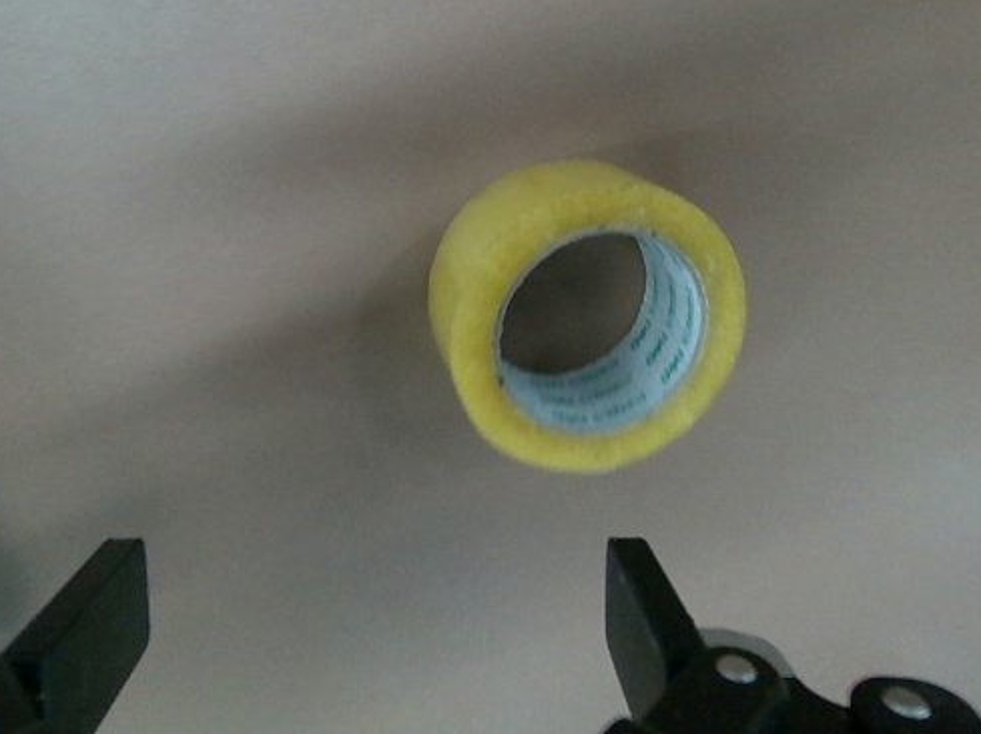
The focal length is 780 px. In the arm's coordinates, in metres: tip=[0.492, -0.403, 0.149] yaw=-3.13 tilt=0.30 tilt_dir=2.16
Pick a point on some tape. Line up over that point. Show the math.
Tape: pixel (590, 313)
Going straight down, the gripper lands at: (336, 297)
Offset right in the picture ~ 0.104 m
Offset up in the picture ~ -0.016 m
Picture right, in the arm's axes = (cos(yaw), sin(yaw)) = (cos(-3.13), sin(-3.13)) = (-1.000, -0.012)
Picture up, in the arm's axes = (-sin(yaw), cos(yaw)) = (0.012, -1.000)
Move = offset right * picture right + offset up * picture up = 0.104 * (-1.000, -0.012) + (-0.016) * (0.012, -1.000) = (-0.104, 0.015) m
Target = tip + move = (0.492, -0.403) + (-0.104, 0.015) = (0.388, -0.388) m
Length of the move = sqrt((-0.104)**2 + 0.015**2) = 0.105 m
Lined up already (within 0.02 m)? 0.105 >= 0.02, so no
